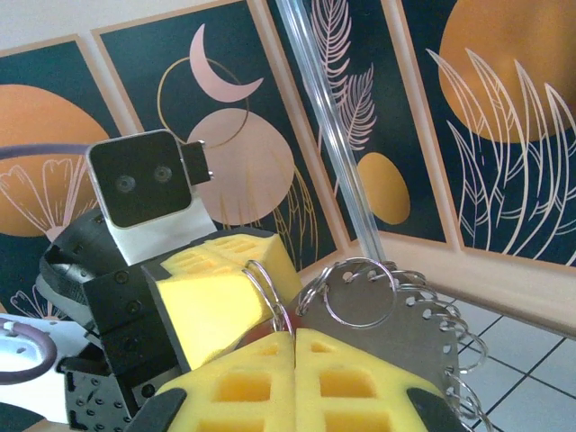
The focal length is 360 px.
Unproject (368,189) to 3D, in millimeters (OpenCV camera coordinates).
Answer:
(198, -74, 870)

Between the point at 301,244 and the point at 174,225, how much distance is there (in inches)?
27.09

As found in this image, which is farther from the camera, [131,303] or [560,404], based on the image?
[560,404]

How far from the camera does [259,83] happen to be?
785 millimetres

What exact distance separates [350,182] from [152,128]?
46.7cm

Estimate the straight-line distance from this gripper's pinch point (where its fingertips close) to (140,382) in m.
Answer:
0.107

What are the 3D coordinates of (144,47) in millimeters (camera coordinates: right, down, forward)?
(-276, -332, 679)

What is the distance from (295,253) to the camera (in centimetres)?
86.5

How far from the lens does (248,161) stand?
0.793 metres

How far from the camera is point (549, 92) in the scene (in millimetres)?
444

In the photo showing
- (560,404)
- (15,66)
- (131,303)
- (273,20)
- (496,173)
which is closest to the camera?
(131,303)

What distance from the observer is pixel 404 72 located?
621mm

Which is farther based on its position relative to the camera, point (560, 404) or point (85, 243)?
point (560, 404)

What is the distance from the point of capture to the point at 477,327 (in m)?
0.629

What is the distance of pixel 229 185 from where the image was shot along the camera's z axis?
78.1 centimetres

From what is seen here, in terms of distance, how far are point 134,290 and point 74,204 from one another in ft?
1.945

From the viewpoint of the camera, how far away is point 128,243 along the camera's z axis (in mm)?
181

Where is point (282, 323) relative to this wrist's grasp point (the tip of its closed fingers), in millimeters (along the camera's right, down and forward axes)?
(-4, -2, 16)

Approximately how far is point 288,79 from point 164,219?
70.9cm

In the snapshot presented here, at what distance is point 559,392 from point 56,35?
0.957m

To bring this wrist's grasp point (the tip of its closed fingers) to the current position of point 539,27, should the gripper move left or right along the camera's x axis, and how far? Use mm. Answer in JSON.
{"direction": "right", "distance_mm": 301}

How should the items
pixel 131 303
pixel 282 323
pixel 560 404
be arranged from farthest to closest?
1. pixel 560 404
2. pixel 131 303
3. pixel 282 323

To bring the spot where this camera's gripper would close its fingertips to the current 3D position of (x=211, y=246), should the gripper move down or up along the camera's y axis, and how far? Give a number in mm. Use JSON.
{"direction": "up", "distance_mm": 23}

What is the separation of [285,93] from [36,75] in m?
0.478

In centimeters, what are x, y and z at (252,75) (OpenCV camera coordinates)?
(-7.7, -31.7, 77.6)

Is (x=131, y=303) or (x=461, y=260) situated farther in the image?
(x=461, y=260)

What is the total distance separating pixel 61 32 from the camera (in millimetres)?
620
